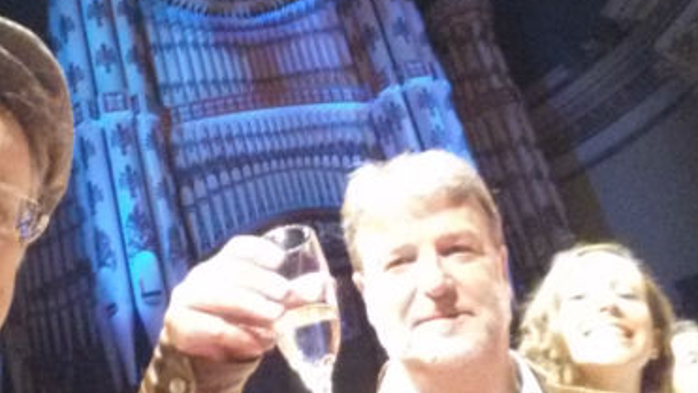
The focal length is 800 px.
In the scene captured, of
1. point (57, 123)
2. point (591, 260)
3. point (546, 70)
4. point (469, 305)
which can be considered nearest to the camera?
point (57, 123)

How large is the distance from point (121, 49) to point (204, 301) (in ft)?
27.8

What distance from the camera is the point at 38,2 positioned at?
9585mm

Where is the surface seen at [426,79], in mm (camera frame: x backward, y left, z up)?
(-9723, -926, 1419)

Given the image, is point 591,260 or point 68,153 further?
point 591,260

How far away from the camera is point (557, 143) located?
37.9 ft

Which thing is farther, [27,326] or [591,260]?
[27,326]

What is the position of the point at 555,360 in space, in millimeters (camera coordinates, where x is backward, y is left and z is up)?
(-2220, -553, -438)

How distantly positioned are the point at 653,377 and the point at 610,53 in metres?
8.60

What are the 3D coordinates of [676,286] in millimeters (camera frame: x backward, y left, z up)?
(-9001, -3531, -968)

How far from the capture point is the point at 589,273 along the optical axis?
2228 millimetres

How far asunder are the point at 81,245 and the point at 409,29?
4.81 metres

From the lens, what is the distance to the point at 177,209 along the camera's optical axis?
8.55m

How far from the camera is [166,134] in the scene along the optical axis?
8904 millimetres

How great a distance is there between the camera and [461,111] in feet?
35.9

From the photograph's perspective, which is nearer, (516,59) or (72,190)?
(72,190)

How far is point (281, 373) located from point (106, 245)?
224cm

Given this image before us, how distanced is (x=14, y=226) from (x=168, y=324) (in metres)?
0.29

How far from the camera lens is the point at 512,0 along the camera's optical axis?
11679 mm

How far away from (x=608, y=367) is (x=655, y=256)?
8.50 metres

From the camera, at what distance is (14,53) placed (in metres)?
1.23

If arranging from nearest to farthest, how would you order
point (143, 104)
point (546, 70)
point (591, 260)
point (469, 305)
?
point (469, 305) < point (591, 260) < point (143, 104) < point (546, 70)

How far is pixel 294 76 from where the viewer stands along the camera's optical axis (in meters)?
9.98
